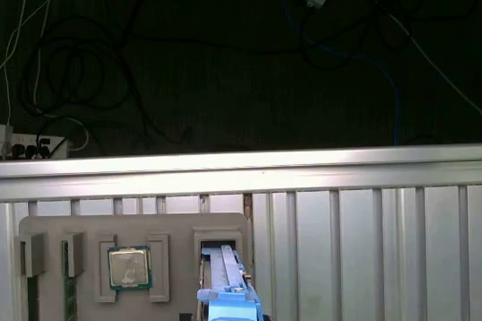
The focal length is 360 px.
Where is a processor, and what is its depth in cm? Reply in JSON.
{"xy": [129, 267], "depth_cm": 30.5}
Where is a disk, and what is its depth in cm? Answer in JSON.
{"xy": [223, 273], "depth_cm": 19.5}
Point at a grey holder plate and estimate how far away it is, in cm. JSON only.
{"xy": [163, 320], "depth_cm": 31.5}
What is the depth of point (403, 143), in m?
1.157
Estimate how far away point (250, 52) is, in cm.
114.3
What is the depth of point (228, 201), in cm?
32.4
